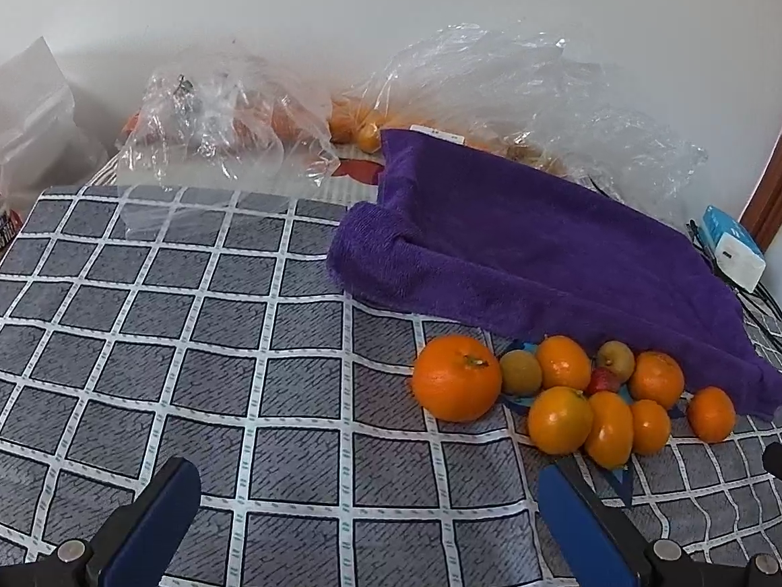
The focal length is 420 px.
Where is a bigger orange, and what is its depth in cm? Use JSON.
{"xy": [457, 374], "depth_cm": 17.8}
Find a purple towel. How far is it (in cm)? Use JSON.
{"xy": [471, 236], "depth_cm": 30.3}
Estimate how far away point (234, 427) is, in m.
0.17
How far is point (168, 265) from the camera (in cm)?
23.2
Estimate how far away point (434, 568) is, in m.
0.14
